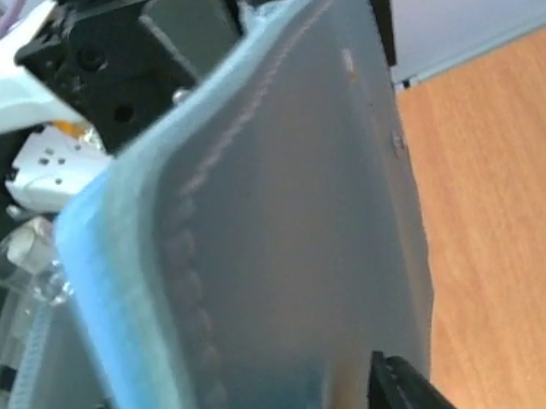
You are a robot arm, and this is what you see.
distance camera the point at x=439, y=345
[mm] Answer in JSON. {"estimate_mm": 480}
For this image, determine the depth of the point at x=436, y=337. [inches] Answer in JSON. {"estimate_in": 19.1}
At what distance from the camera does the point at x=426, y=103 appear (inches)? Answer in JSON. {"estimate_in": 25.1}
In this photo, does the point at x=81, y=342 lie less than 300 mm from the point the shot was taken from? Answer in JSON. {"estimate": false}
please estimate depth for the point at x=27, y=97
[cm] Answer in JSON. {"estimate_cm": 35.3}
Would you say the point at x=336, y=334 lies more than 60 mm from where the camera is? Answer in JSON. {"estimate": true}
